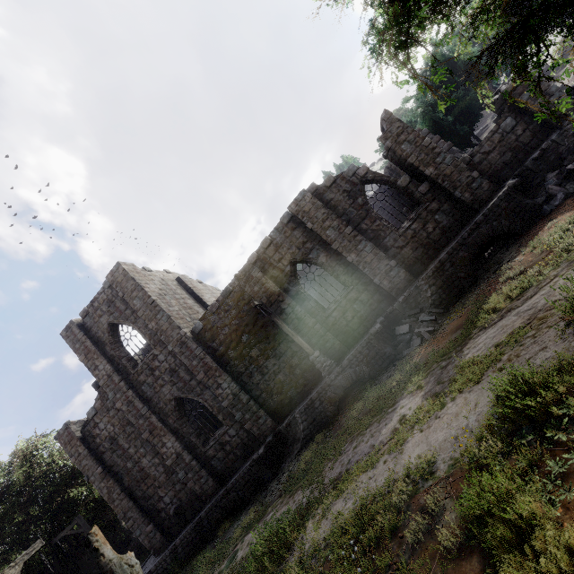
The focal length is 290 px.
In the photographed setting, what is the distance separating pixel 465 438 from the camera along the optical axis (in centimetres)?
529

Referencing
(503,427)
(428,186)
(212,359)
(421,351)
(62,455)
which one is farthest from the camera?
(62,455)

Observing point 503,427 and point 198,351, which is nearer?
point 503,427

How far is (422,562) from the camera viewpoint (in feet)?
13.6

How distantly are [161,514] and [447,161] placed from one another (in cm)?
2380

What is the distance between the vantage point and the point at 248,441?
15258 millimetres

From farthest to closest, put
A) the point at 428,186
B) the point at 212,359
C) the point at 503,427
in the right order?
the point at 212,359 > the point at 428,186 > the point at 503,427

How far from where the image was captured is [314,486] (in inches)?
347

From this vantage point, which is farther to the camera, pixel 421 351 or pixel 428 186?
pixel 428 186

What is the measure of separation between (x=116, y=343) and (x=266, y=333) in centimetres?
938

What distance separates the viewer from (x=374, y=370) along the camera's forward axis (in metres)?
12.2

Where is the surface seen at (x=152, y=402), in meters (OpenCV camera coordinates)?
(-7.62, 6.55, 16.31)

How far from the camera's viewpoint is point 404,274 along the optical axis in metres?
13.6

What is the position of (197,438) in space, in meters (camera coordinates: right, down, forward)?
(-4.94, 8.37, 15.89)

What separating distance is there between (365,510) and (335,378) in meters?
6.55

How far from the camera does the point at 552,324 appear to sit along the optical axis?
5.69 meters

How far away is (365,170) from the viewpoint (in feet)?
46.7

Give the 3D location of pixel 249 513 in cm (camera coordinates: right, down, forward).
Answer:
(-153, 932, 1181)

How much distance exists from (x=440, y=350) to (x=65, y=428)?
20.9 meters

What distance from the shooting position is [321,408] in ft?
41.3

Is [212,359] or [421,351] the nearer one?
[421,351]

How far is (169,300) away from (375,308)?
12.5 m

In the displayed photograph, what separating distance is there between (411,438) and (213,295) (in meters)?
20.5
